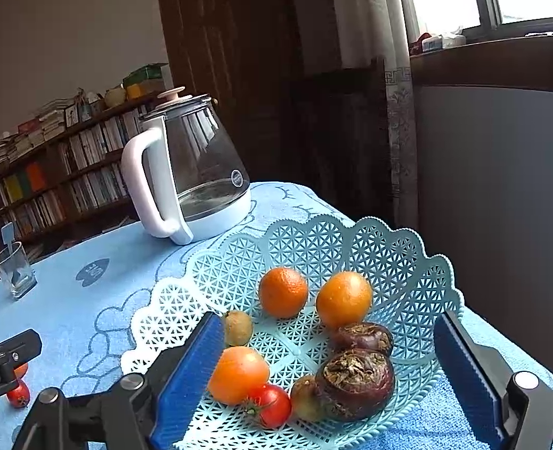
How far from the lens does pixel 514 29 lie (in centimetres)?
53.8

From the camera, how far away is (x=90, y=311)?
12.82 inches

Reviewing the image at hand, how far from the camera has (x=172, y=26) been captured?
161.8cm

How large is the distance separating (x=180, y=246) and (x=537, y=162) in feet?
2.27

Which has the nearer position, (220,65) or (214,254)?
(214,254)

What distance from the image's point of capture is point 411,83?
36.88 inches

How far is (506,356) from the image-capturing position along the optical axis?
0.15 metres

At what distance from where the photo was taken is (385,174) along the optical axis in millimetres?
1120

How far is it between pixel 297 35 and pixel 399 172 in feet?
3.63

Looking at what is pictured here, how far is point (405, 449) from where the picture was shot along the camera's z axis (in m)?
0.13

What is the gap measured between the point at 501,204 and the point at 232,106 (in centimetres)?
158.3

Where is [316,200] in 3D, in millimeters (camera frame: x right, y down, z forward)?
(60, -37, 483)

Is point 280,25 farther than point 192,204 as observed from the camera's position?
Yes

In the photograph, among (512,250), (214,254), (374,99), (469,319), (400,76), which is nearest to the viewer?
(469,319)

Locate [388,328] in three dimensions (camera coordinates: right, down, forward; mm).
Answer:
(75, 71, 203)

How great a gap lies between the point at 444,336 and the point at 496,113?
0.74 metres

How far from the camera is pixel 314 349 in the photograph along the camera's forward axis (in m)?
0.21

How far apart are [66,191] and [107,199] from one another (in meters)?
0.32

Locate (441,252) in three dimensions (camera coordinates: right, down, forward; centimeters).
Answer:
(58.1, 9.8, 103.5)

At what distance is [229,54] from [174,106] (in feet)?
5.21

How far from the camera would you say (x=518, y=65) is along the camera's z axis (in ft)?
1.55

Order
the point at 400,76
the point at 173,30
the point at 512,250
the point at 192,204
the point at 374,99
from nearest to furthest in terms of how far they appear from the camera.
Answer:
the point at 192,204, the point at 512,250, the point at 400,76, the point at 374,99, the point at 173,30

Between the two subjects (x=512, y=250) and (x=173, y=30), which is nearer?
(x=512, y=250)
